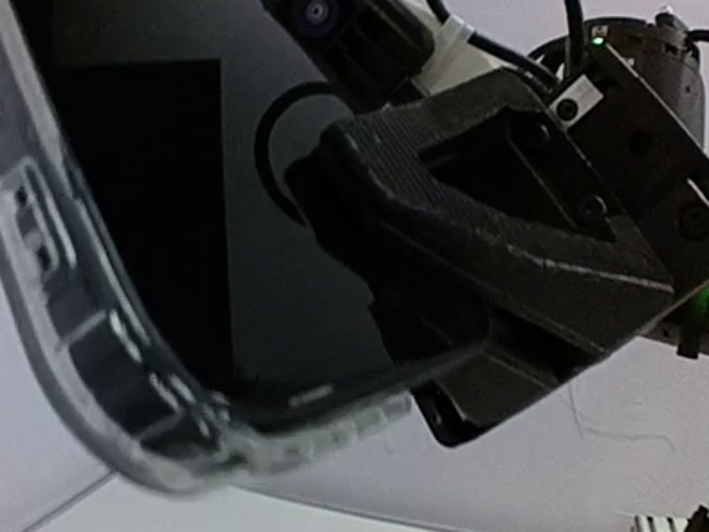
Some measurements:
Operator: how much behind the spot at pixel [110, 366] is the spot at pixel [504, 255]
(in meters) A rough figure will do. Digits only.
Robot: 0.04
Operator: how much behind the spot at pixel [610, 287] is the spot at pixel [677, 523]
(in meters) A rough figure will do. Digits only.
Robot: 0.57
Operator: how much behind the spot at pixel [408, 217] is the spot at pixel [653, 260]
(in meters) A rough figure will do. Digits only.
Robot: 0.04
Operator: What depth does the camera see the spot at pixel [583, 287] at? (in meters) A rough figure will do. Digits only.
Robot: 0.10
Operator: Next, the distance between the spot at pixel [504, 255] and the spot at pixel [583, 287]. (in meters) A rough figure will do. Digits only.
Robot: 0.02
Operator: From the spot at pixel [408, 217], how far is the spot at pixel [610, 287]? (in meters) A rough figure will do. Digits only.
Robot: 0.05
